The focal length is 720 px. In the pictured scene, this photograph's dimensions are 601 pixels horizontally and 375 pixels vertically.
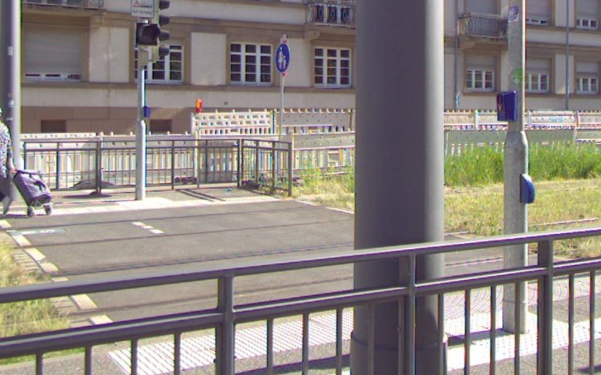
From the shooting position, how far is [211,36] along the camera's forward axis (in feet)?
85.4

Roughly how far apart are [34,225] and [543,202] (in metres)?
7.32

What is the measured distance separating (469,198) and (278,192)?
3565 mm

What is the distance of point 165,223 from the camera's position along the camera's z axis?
9612mm

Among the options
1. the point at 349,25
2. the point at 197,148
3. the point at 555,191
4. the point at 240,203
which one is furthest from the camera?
the point at 197,148

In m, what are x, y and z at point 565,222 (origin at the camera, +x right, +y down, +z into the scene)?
(3.49, 0.43, 9.51)

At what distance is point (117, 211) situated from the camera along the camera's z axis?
10.5 m

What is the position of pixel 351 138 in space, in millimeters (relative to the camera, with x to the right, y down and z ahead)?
(190, -176, 2682)

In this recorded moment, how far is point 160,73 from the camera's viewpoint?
83.6 feet

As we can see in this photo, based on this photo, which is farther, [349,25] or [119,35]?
[119,35]

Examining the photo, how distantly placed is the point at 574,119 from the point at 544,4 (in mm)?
13659

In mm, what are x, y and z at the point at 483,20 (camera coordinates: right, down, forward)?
(8504, -7434, 32604)

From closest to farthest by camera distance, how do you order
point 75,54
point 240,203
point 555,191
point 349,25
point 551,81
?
point 349,25
point 240,203
point 555,191
point 75,54
point 551,81

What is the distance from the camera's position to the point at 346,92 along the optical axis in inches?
107

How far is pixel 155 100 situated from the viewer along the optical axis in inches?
994

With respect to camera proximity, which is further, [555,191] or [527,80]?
[527,80]

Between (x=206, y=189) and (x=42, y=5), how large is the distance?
12.8 m

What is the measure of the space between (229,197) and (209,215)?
5.73 feet

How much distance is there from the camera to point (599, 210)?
10.3 metres

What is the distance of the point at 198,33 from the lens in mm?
25785

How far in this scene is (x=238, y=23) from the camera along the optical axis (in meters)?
26.5

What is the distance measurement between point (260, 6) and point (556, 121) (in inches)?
489

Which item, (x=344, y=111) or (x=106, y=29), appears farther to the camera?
(x=106, y=29)
